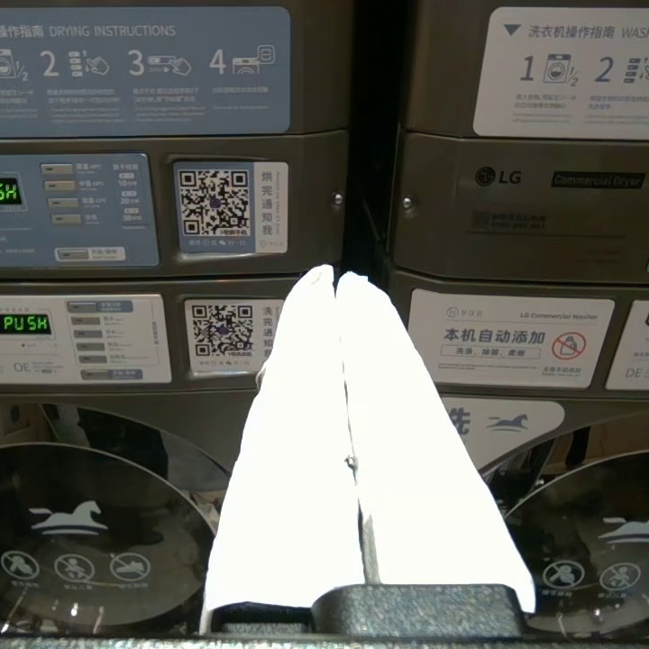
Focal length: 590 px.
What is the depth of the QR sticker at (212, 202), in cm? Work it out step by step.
True size: about 6.4 cm
Opposite edges: (179, 202), (251, 202)
Size in the image = 251 - 179 = 72 px
Depth = focal length * true size / size in the image = 590 * 6.4 / 72 = 52.4 cm
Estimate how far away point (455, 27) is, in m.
0.461
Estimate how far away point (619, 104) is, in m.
0.471
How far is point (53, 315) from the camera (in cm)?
58.8
